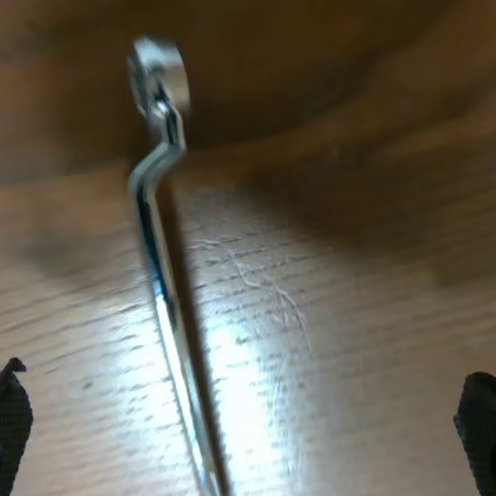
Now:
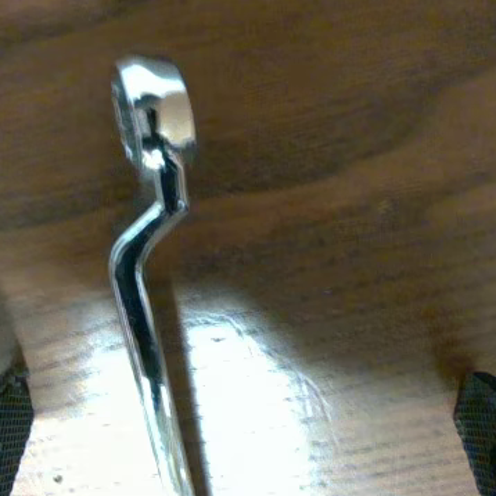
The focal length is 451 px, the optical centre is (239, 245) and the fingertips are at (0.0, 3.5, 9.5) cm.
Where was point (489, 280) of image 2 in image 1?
[423, 209]
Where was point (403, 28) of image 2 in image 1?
[343, 15]
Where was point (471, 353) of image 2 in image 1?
[415, 269]
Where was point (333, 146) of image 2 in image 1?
[295, 105]
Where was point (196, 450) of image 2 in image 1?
[201, 358]
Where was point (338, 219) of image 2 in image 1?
[302, 162]
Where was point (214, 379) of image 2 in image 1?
[211, 296]
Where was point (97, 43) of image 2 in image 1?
[116, 32]
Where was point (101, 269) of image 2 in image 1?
[122, 207]
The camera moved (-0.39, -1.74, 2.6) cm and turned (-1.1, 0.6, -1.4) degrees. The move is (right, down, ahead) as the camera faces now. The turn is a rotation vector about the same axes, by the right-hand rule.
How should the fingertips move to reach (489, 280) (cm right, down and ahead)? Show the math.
In image 1: (423, 209)
Lens distortion: small
Without the rotation = (423, 209) rotated by (1.1, -0.6, 1.4) degrees = (419, 205)
Shift in y = 205 − 280 = -75 px
Pixels from centre = 205 − 245 = -40 px
Depth = (focal length × move down − pixels from centre × move ahead) / shift = (451 × (-1.74) − (-40) × 2.6) / (-75) = (-784.74 − (-104)) / (-75) = -680.74 / (-75) = 9.1 cm
Right of the camera = (x − centre x) × depth / focal length = (489 − 239) × 9.1 / 451 = 5.0 cm
Down from the camera = (y − centre y) × depth / focal length = (280 − 245) × 9.1 / 451 = 0.7 cm
Offset = (right, down, depth) − fingertips = (5.0, 0.7, 9.1) − (0.0, 3.5, 9.5) = (5.0, -2.8, -0.4) cm
Is that point where the fingertips would close? no
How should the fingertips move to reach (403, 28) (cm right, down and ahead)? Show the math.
In image 1: (343, 15)
Lens distortion: small
Without the rotation = (343, 15) rotated by (1.1, -0.6, 1.4) degrees = (345, 7)
Shift in x = 345 − 403 = -58 px
Pixels from centre = 345 − 239 = 106 px
Depth = (focal length × move right − pixels from centre × move ahead) / shift = (451 × (-0.39) − 106 × 2.6) / (-58) = (-175.89 − 275.6) / (-58) = -451.49 / (-58) = 7.8 cm
Right of the camera = (x − centre x) × depth / focal length = (403 − 239) × 7.8 / 451 = 2.8 cm
Down from the camera = (y − centre y) × depth / focal length = (28 − 245) × 7.8 / 451 = -3.8 cm
Offset = (right, down, depth) − fingertips = (2.8, -3.8, 7.8) − (0.0, 3.5, 9.5) = (2.8, -7.3, -1.7) cm
Is that point where the fingertips would close? no
